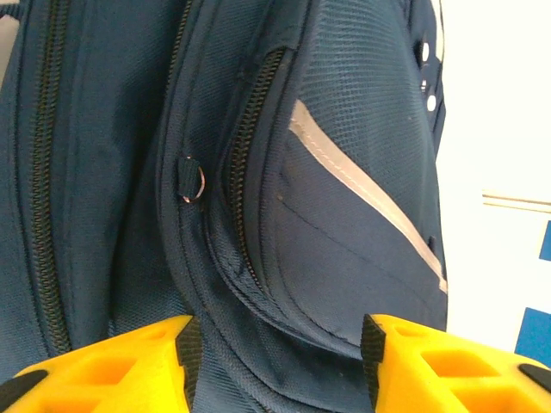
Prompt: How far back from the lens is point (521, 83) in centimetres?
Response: The camera sees point (521, 83) at a depth of 51.1 cm.

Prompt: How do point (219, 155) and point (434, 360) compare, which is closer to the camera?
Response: Of point (219, 155) and point (434, 360), nearest the camera position is point (434, 360).

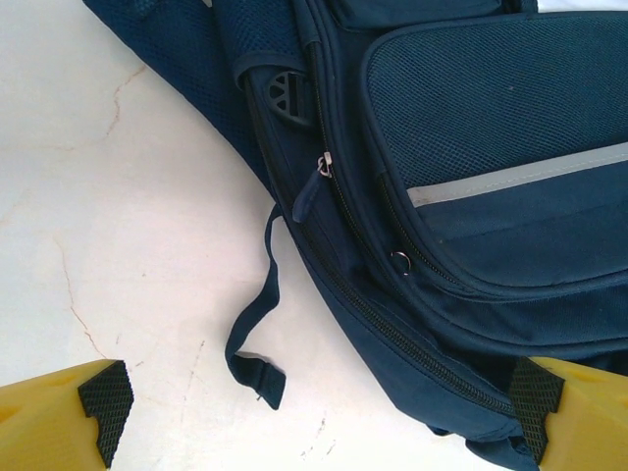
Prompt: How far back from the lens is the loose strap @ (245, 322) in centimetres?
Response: The camera sees the loose strap @ (245, 322) at a depth of 23.4 cm.

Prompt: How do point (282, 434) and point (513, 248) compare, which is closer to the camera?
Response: Of point (282, 434) and point (513, 248), nearest the camera position is point (513, 248).

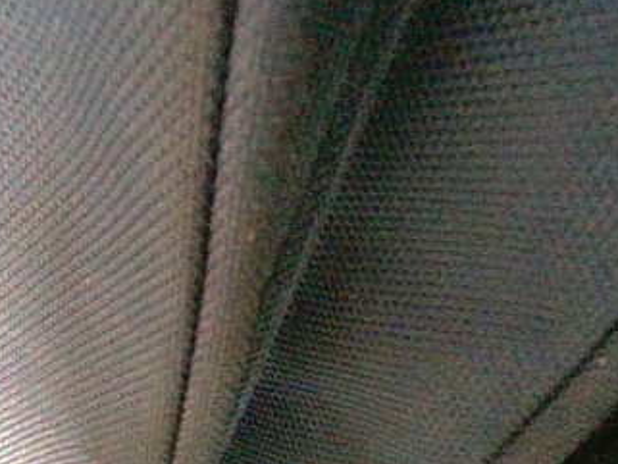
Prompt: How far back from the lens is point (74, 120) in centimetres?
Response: The camera sees point (74, 120) at a depth of 6.5 cm.

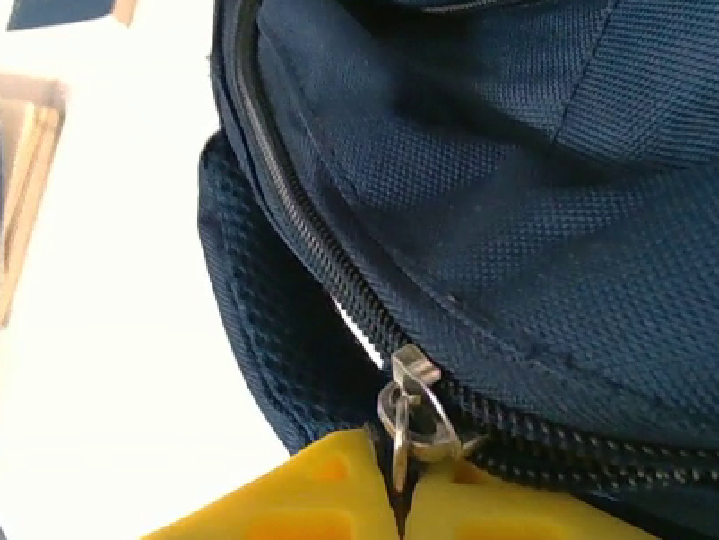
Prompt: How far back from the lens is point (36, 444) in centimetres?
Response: The camera sees point (36, 444) at a depth of 37.6 cm.

